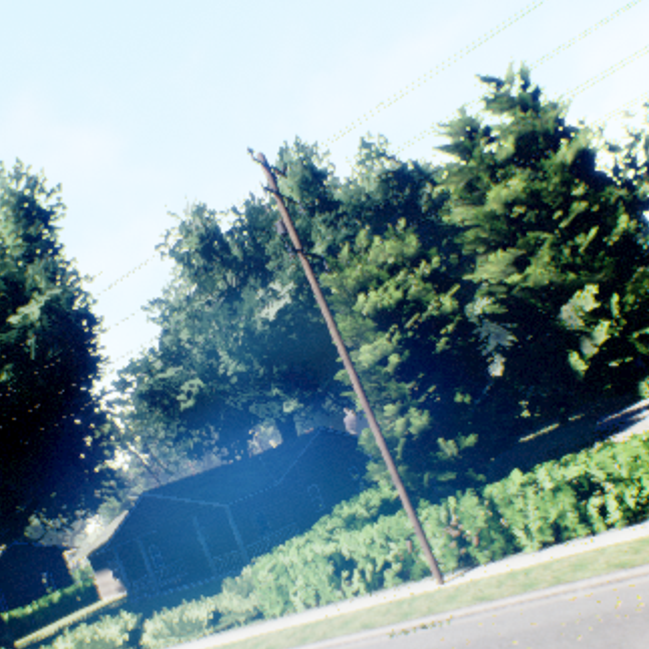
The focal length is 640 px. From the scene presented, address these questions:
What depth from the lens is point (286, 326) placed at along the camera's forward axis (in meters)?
45.7

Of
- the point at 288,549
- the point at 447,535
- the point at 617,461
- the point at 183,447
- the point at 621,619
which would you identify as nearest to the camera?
the point at 621,619

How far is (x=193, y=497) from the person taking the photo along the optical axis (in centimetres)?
3252

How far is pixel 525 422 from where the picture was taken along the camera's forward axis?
1618 inches

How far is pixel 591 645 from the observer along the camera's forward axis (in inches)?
376

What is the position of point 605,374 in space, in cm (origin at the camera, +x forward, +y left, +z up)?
(4540, -1818, -364)

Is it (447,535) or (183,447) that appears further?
(183,447)

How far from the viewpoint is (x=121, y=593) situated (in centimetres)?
4366

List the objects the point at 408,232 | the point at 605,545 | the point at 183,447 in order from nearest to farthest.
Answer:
the point at 605,545
the point at 408,232
the point at 183,447

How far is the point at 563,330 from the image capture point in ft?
150

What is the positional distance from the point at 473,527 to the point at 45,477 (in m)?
20.6

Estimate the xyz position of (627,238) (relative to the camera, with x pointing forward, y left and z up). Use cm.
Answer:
(4634, -1946, 531)

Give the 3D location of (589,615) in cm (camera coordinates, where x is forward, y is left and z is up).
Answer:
(1075, -426, -481)

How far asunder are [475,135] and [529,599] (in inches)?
1701

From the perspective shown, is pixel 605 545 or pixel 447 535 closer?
pixel 605 545

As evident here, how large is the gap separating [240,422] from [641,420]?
30401mm

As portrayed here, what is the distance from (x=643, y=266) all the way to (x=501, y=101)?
49.2 ft

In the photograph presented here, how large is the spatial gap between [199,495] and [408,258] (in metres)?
21.2

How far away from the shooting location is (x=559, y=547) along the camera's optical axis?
49.7 feet

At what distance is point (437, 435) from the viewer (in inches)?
1243

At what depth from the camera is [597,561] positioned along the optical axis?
13109mm

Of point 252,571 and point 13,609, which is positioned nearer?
point 252,571

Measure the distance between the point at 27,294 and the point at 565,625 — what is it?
1106 inches
